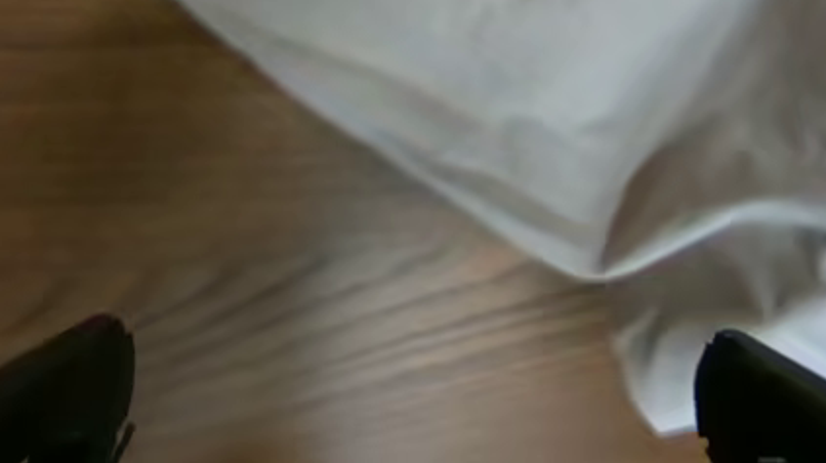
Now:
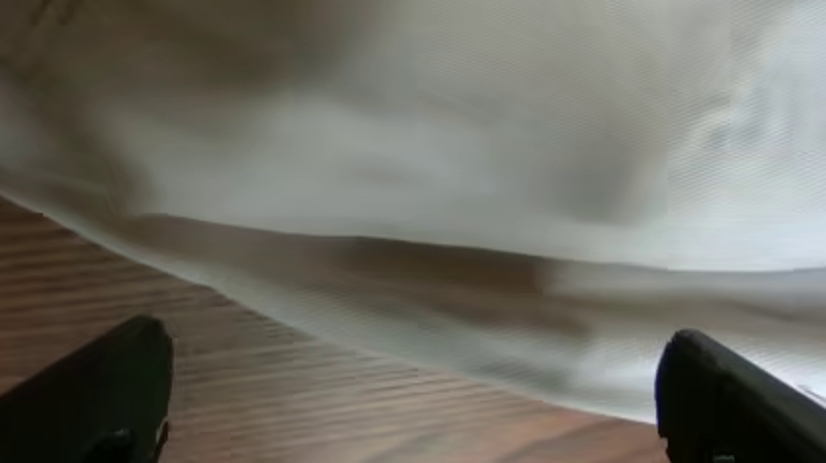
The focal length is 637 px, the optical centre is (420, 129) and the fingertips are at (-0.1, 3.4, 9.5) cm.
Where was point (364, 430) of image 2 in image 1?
[394, 237]
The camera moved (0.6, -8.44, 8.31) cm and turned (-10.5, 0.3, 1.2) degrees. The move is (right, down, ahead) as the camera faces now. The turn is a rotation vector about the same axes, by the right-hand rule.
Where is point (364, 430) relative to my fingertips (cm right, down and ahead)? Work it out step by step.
In image 1: (394, 237)
Lens distortion: small
With the camera's turn undone = (394, 237) rotated by (10.5, -0.3, -1.2) degrees = (392, 120)
Parallax in y = 120 - 430 = -310 px
Pixels from centre = 120 - 129 = -9 px
Depth = (focal length × move down - pixels from centre × move ahead) / parallax = (637 × (-8.44) - (-9) × 8.31) / (-310) = (-5376.28 - (-74.79)) / (-310) = -5301.49 / (-310) = 17.1 cm
Right of the camera = (x - centre x) × depth / focal length = (364 - 420) × 17.1 / 637 = -1.5 cm
Down from the camera = (y - centre y) × depth / focal length = (430 - 129) × 17.1 / 637 = 8.1 cm
Offset = (right, down, depth) - fingertips = (-1.5, 8.1, 17.1) - (-0.1, 3.4, 9.5) = (-1.4, 4.7, 7.6) cm
Would closing now pinch that exact spot? no
